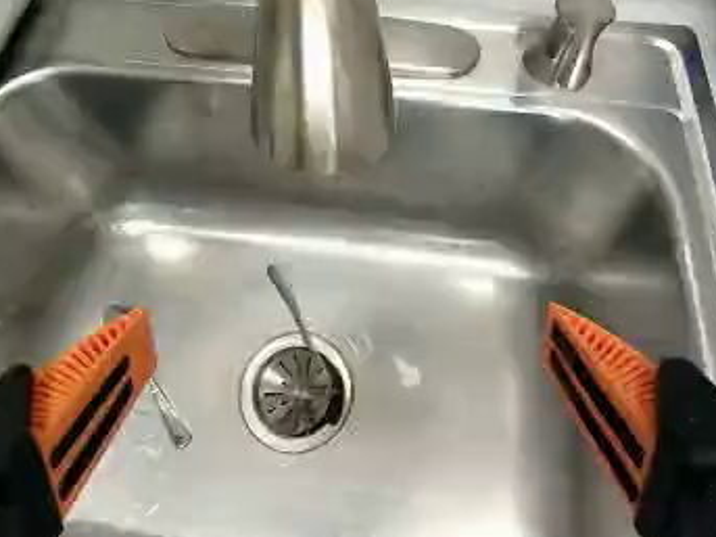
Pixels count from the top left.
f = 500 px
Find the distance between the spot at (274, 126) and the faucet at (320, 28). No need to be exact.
4 centimetres
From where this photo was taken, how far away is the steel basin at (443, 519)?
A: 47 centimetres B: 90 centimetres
A
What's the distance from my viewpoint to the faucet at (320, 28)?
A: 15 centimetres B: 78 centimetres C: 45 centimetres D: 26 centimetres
A
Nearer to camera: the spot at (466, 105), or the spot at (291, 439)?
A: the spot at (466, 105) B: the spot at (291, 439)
A
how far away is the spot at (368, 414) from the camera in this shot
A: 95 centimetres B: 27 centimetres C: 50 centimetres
C
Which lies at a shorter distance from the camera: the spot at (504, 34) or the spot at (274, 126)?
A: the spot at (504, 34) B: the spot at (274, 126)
B
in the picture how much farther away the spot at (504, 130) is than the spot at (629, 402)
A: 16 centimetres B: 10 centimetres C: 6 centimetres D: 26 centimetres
D
